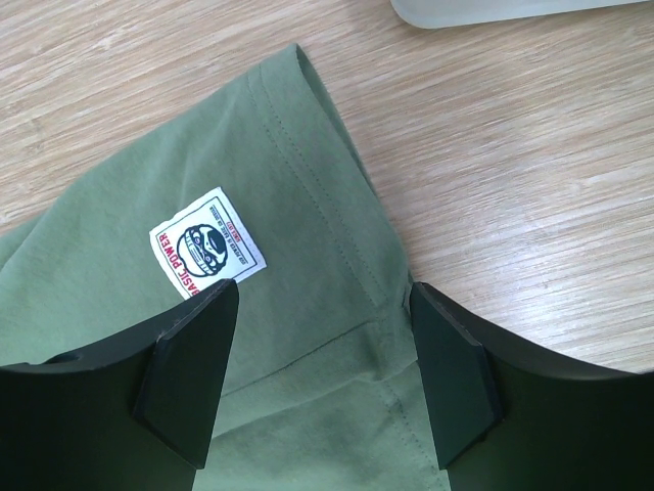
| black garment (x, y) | not in frame |
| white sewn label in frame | yes |
